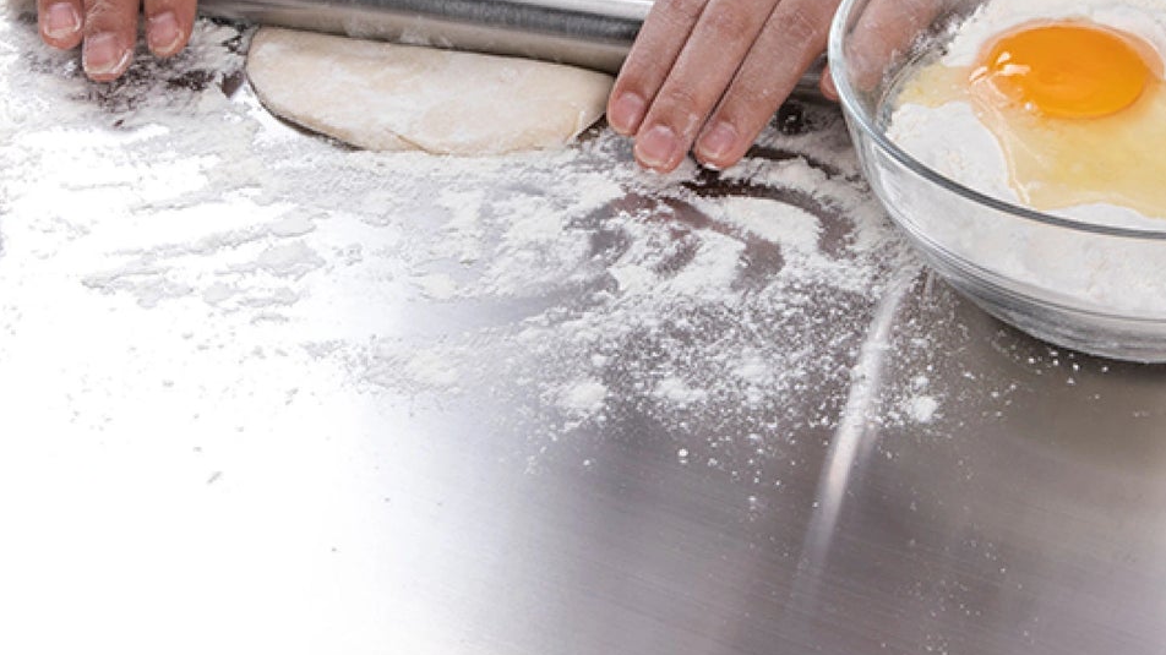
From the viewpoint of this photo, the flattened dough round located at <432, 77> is 41 inches away.
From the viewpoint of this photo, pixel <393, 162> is 40 inches away.
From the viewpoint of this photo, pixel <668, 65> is 40 inches away.
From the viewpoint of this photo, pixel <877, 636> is 33 inches away.
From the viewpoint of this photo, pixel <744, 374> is 36 inches away.
